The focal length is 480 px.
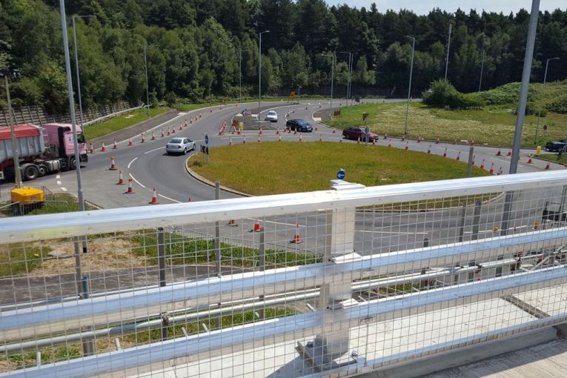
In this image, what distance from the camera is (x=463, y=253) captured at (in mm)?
3678

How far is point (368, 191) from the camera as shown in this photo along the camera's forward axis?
321 centimetres

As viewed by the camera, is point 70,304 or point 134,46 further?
point 134,46

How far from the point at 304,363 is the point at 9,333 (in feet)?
6.38

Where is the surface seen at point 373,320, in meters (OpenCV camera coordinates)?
(0.64, 0.93, 3.37)

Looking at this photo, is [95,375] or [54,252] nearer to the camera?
[95,375]

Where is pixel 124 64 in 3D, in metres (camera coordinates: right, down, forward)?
(-23.37, -18.31, 70.12)

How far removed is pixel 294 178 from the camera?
1155 inches

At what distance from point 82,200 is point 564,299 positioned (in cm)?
1643

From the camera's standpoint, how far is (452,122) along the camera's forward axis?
71.8 m

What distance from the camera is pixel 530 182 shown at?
12.7 feet

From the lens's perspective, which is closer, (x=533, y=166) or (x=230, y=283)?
(x=230, y=283)

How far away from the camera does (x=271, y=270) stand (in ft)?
10.0

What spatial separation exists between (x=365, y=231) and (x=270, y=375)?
1626 millimetres

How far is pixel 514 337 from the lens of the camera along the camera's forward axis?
410 centimetres

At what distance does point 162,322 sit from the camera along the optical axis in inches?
139

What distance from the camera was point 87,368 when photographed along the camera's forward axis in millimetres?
2576

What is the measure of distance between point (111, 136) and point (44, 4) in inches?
1299

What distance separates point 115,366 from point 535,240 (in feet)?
11.3

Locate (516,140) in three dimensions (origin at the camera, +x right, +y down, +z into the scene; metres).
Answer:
(5.31, -1.11, 10.92)

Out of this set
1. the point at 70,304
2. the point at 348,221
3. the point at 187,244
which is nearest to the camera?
the point at 70,304

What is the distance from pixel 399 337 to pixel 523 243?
132cm

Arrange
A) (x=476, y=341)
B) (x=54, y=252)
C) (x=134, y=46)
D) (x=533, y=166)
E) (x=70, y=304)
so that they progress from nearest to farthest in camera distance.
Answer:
1. (x=70, y=304)
2. (x=476, y=341)
3. (x=54, y=252)
4. (x=533, y=166)
5. (x=134, y=46)
